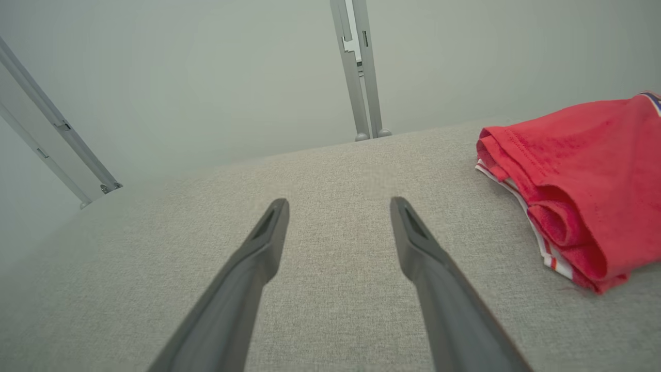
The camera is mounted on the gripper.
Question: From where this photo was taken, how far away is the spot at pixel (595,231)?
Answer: Around 15.7 cm

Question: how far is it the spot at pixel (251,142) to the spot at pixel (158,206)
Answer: Around 43.7 cm

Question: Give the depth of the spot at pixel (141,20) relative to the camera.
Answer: Around 62.9 cm

